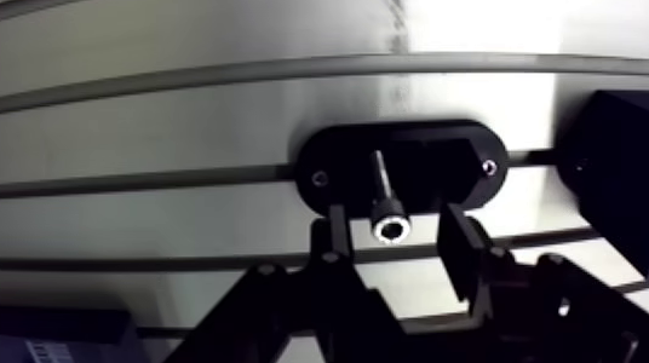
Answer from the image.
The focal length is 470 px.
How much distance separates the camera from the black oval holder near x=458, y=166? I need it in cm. 21.4 cm.
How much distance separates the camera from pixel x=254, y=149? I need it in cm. 21.9 cm.
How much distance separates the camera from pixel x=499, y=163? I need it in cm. 21.7 cm.
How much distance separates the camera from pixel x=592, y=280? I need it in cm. 12.0 cm.
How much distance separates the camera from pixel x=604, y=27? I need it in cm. 20.0 cm.
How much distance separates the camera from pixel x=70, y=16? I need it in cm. 18.9 cm.
